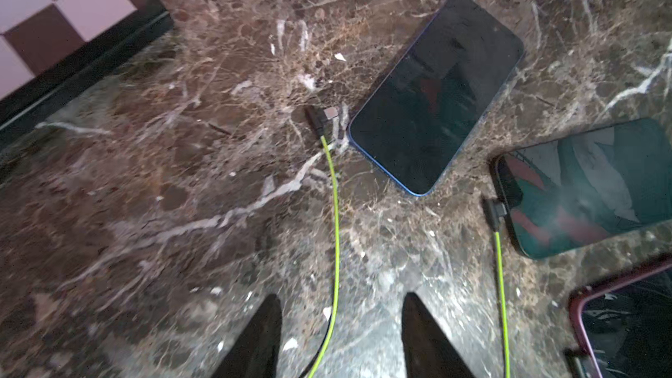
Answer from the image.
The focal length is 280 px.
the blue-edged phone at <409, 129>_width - 3 inches
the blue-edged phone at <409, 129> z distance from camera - 8 inches
